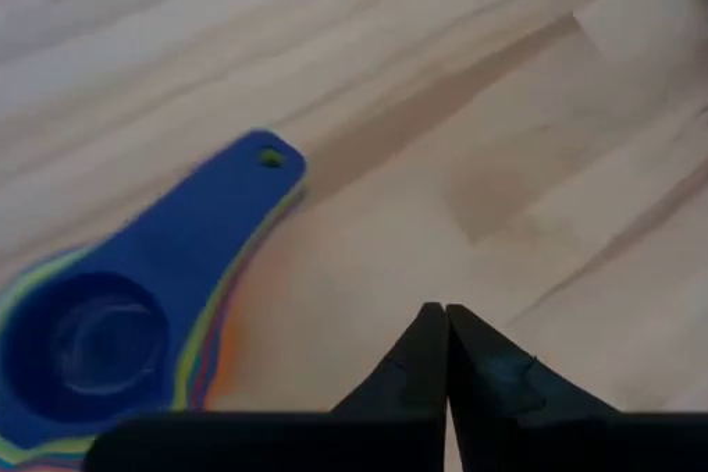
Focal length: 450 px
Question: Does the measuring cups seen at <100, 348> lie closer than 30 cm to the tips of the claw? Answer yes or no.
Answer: yes

